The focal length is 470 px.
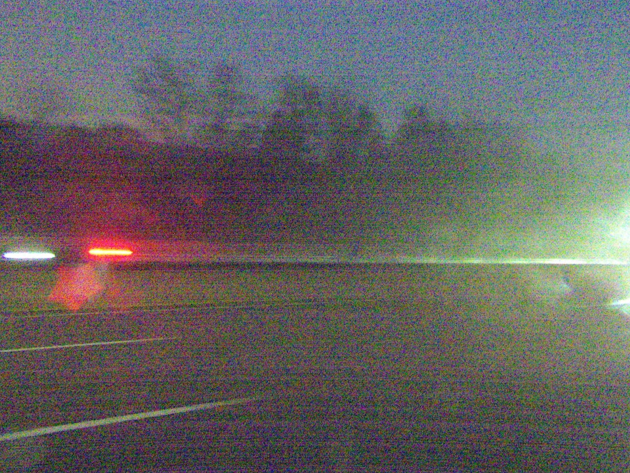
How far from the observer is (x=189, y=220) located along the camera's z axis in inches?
1589

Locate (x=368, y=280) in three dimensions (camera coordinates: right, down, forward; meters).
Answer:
(1.92, 1.53, 16.88)

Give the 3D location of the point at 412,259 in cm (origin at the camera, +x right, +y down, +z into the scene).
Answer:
(419, 97, 2035)

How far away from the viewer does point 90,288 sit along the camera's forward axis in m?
12.1

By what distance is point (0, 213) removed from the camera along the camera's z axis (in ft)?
110

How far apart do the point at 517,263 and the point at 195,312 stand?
18.4 metres

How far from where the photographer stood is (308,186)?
55.6 m

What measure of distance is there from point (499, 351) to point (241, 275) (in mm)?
8815

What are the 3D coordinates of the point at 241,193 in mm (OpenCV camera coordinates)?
(-7389, -4098, 46921)

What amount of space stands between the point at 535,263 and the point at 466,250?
32.8m

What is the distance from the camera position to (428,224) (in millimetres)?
55581

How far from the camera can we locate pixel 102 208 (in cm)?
3691

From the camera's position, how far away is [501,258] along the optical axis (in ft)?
73.2

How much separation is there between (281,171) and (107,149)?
17.3m

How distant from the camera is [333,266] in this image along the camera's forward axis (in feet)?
52.9

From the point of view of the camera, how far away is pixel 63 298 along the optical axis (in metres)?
11.7

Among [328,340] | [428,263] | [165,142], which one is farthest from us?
[165,142]

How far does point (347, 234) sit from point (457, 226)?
56.3ft

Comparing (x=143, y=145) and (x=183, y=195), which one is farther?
(x=143, y=145)

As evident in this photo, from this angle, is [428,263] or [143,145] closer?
[428,263]

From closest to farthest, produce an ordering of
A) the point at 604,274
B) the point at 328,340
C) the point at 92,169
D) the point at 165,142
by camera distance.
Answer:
the point at 328,340 → the point at 604,274 → the point at 92,169 → the point at 165,142

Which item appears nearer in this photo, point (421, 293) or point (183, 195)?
point (421, 293)

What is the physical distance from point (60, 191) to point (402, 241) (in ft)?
111
